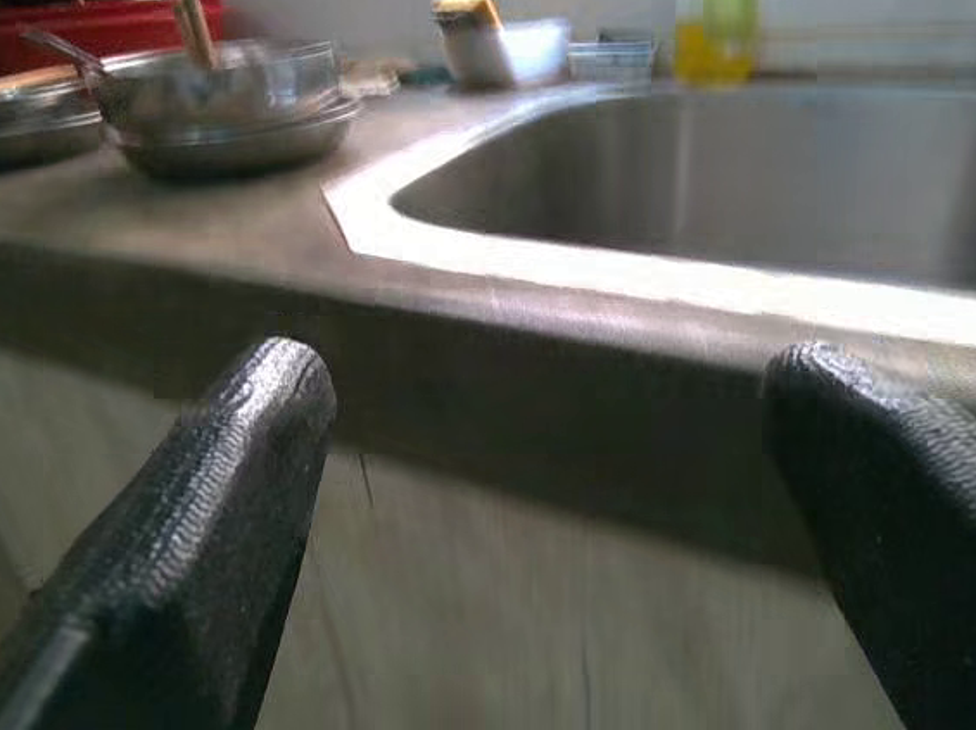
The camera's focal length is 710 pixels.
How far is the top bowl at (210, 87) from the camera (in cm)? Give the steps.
True size: about 13.7 cm
Opposite edges: (98, 102), (338, 72)
Size in the image = sqrt((338 - 98)^2 + (102 - 72)^2) = 242 px
Distance = focal length * true size / size in the image = 710 * 13.7 / 242 = 40.2 cm
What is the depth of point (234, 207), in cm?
36.2
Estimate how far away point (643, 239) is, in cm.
66.2
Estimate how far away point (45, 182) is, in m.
0.449
